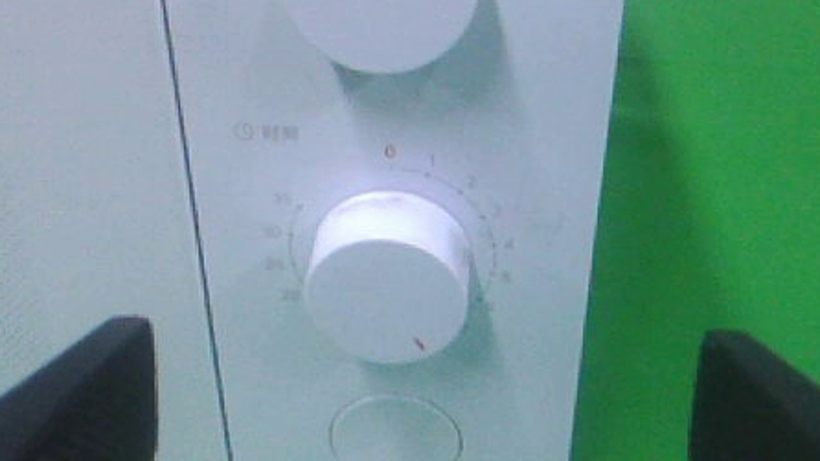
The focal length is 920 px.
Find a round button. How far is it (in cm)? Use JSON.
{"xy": [399, 443], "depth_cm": 24.5}
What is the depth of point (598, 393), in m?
0.322
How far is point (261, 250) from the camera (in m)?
0.214
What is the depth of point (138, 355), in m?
0.106
